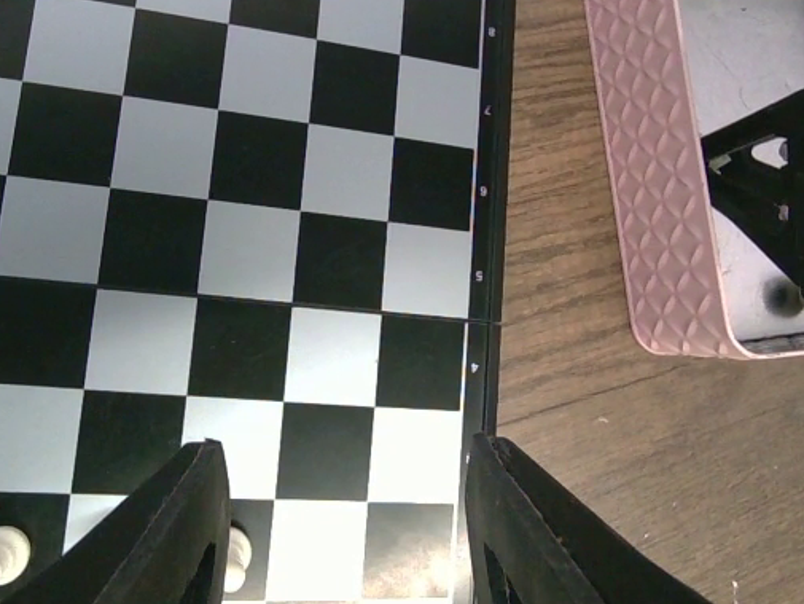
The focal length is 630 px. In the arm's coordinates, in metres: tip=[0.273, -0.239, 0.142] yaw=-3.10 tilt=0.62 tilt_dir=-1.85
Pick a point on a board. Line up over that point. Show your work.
Board: at (171, 149)
Where the gripper would land: (272, 404)
Gap right in the image ≈ -0.035 m
Gap up in the image ≈ 0.085 m
Image right, in the arm's axes = (cos(yaw), sin(yaw)) = (cos(-3.10), sin(-3.10)) = (-0.999, -0.042)
Image up, in the arm's axes = (-sin(yaw), cos(yaw)) = (0.042, -0.999)
Move = gap right × image right + gap up × image up = -0.035 × (-0.999, -0.042) + 0.085 × (0.042, -0.999) = (0.039, -0.083) m
New position = tip + move = (0.273, -0.239) + (0.039, -0.083) = (0.312, -0.322) m
Length of the move = √(0.039² + (-0.083)²) = 0.092 m
Lined up before moving (within 0.02 m)? 0.092 ≥ 0.02, so no
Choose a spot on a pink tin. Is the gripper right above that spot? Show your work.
Pink tin: at (718, 8)
Where the gripper would land: (272, 404)
Gap right in the image ≈ 0.202 m
Gap up in the image ≈ 0.169 m
Image right, in the arm's axes = (cos(yaw), sin(yaw)) = (cos(-3.10), sin(-3.10)) = (-0.999, -0.042)
Image up, in the arm's axes = (-sin(yaw), cos(yaw)) = (0.042, -0.999)
Move = gap right × image right + gap up × image up = 0.202 × (-0.999, -0.042) + 0.169 × (0.042, -0.999) = (-0.195, -0.177) m
New position = tip + move = (0.273, -0.239) + (-0.195, -0.177) = (0.078, -0.416) m
Length of the move = √((-0.195)² + (-0.177)²) = 0.263 m
Lined up (within 0.02 m)? 0.263 ≥ 0.02, so no
